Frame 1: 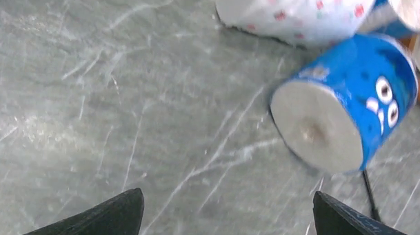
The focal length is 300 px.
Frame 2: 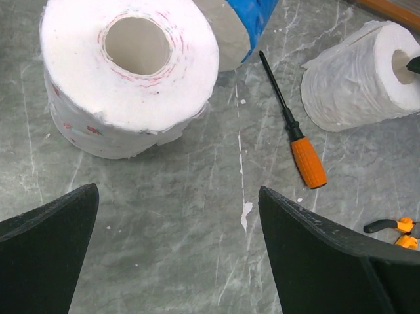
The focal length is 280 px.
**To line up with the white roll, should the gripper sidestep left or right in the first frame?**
right

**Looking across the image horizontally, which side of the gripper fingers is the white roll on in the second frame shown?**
right

